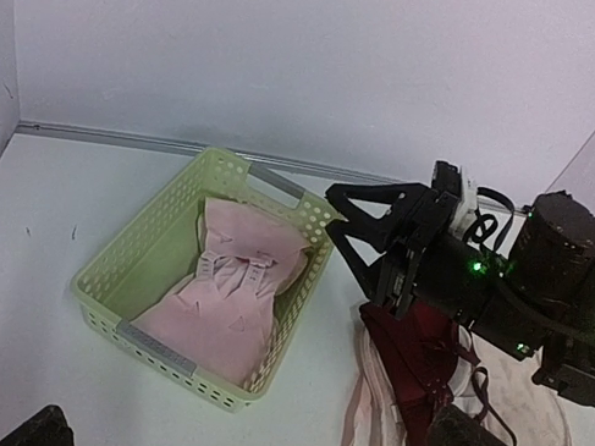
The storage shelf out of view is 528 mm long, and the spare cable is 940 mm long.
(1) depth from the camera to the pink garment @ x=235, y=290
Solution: approximately 45.5 cm
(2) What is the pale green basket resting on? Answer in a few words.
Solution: A white surface
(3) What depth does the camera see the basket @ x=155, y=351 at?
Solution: approximately 33.8 cm
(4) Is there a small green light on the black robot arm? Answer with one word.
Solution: Yes
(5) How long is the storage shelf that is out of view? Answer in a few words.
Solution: 528 mm
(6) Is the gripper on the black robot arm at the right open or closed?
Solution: The gripper is open, with a gap between its fingers.
